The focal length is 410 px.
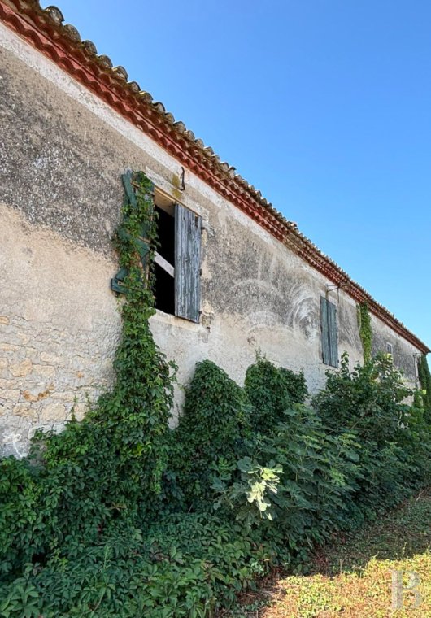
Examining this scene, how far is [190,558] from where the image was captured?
3.73m

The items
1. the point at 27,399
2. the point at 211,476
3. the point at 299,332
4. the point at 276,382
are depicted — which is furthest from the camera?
the point at 299,332

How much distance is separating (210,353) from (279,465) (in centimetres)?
207

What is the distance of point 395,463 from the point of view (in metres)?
6.72

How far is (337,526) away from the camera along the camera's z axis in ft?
18.3

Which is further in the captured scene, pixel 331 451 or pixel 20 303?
pixel 331 451

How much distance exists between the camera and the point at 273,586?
4.07m

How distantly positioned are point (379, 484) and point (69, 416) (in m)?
5.48

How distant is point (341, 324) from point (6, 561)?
951 centimetres

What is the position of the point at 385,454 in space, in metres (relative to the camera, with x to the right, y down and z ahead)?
(2.70, 2.31, 6.56)

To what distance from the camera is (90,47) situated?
4.50 metres

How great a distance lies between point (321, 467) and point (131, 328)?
9.38 feet

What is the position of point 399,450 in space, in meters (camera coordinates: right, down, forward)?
(3.02, 2.31, 6.79)

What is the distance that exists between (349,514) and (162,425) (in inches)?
138

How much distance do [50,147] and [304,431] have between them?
4425mm

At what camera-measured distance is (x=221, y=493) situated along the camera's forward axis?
15.3ft

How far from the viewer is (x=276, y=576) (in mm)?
4273

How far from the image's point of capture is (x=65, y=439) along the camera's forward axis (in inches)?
156

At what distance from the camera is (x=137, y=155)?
213 inches

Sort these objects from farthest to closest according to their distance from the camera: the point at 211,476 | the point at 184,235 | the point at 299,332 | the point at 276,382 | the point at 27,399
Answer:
1. the point at 299,332
2. the point at 276,382
3. the point at 184,235
4. the point at 211,476
5. the point at 27,399

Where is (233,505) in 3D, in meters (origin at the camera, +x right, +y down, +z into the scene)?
(0.20, 2.10, 4.42)

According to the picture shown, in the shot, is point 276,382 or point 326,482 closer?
point 326,482

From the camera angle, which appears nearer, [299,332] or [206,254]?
[206,254]
